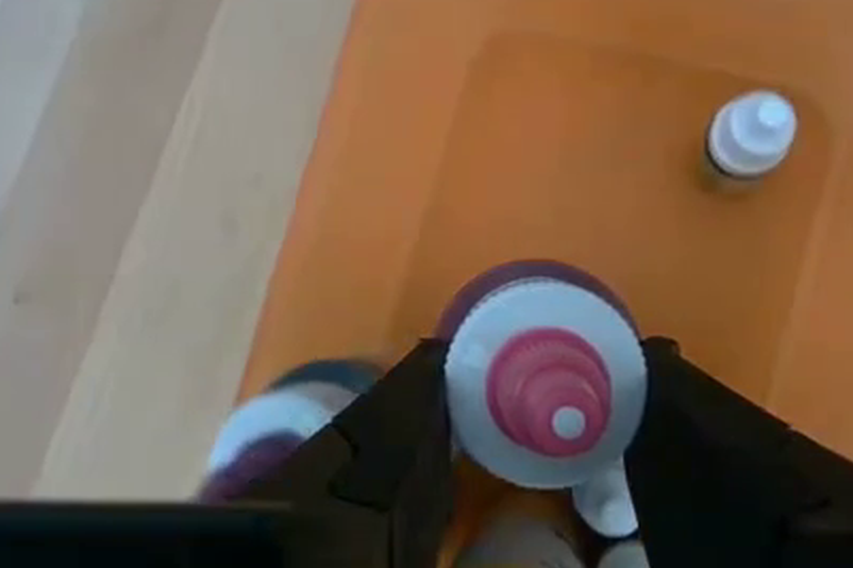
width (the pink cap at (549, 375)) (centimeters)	1.6
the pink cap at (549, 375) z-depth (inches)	3.4
